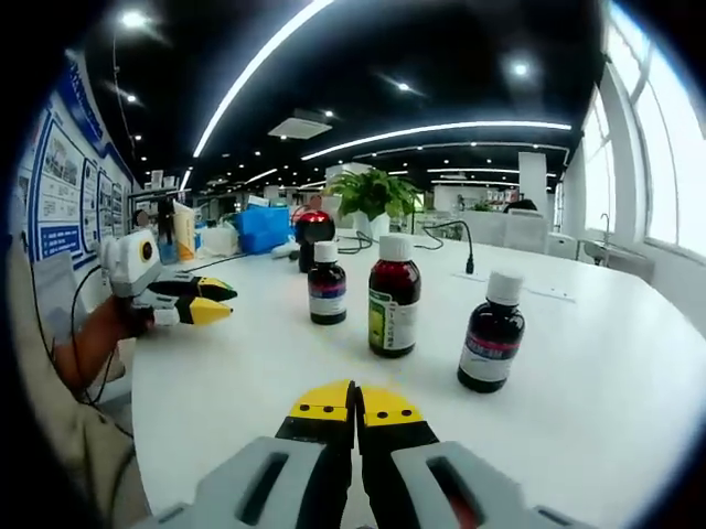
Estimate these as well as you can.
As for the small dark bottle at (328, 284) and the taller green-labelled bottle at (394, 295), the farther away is the small dark bottle.
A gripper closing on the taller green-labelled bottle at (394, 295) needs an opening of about 4 cm.
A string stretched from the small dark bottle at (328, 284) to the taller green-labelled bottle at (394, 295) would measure 10 cm.
